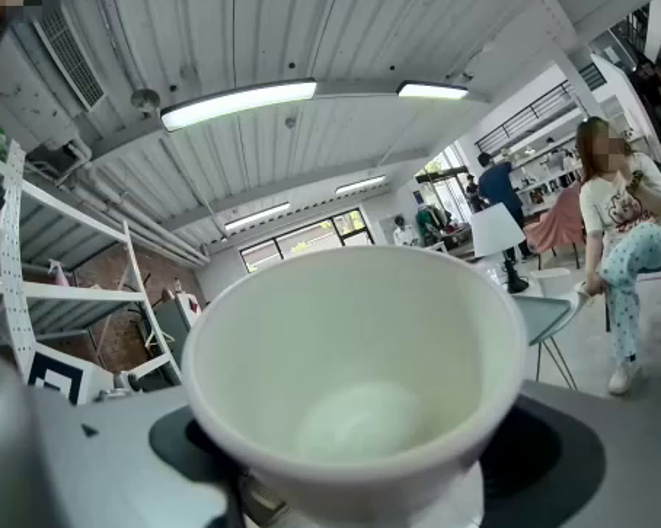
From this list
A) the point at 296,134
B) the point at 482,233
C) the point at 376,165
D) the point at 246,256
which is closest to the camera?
the point at 482,233

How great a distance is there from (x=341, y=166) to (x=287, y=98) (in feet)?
7.967

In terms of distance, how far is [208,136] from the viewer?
2.023m

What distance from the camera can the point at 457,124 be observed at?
3.534 meters

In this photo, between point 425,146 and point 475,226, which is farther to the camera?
point 425,146

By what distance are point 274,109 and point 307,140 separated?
0.820 m

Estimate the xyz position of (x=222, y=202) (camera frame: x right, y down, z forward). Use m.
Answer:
(-1.747, -0.972, 3.349)

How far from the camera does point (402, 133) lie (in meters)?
3.403

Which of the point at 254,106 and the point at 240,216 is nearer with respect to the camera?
the point at 254,106

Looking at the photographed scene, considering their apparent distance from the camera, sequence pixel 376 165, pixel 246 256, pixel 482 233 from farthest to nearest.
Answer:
1. pixel 246 256
2. pixel 376 165
3. pixel 482 233

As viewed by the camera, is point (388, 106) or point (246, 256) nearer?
point (388, 106)

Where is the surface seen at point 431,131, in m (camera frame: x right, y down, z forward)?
(1.941, -2.656, 3.698)

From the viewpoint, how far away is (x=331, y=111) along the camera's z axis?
239.5cm

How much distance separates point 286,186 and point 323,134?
44.51 inches

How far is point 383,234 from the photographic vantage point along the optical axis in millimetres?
4953

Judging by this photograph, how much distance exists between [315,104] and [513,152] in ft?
10.445

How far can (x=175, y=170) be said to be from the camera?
223.5 cm

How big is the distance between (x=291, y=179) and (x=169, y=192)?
1.890 metres

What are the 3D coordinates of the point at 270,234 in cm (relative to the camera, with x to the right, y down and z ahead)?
(-136.1, -65.2, 490.7)

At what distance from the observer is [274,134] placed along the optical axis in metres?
2.455

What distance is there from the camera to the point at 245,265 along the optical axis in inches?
189.30

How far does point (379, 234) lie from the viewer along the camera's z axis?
4947 millimetres

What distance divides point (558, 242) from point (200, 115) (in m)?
3.421
